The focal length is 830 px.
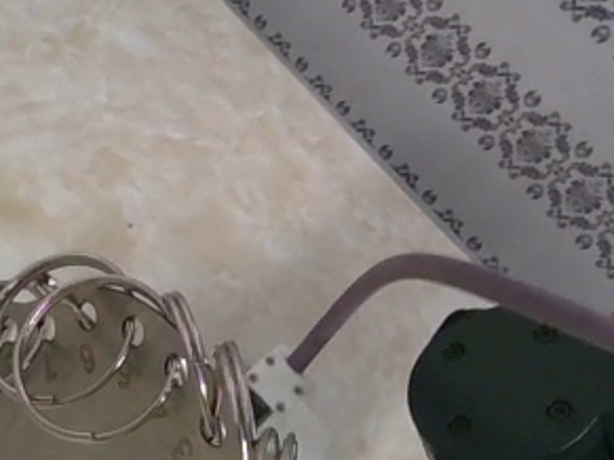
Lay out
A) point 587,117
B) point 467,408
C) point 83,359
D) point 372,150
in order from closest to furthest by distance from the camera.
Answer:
1. point 83,359
2. point 467,408
3. point 587,117
4. point 372,150

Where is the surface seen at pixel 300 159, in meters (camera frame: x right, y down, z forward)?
(-0.006, -0.055, 0.643)

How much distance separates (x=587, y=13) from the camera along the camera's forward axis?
2.222 ft

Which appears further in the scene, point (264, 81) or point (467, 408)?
point (264, 81)

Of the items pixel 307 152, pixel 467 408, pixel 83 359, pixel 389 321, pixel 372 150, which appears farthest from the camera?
pixel 372 150

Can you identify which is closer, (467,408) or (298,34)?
(467,408)

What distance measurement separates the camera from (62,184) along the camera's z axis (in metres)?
0.48

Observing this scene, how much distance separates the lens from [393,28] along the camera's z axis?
76.0 centimetres

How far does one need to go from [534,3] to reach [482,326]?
50.3 centimetres

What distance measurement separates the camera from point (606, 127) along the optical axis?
0.70 m

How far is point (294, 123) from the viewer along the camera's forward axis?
671mm

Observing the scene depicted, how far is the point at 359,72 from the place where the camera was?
0.79m

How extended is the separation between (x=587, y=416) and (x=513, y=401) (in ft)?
0.07

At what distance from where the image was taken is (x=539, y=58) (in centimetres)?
70.7

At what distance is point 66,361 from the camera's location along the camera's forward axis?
0.12m

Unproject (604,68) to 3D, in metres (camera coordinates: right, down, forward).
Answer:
(0.240, -0.131, 0.686)

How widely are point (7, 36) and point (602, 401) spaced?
17.52 inches

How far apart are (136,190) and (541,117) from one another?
37.7 centimetres

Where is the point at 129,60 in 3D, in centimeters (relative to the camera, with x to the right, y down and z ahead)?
(-12.9, -12.4, 59.3)

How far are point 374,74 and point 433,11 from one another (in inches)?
3.21

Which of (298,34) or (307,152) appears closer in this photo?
(307,152)

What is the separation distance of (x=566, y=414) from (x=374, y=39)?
58.8 centimetres

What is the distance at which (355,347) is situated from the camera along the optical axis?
54.3 cm
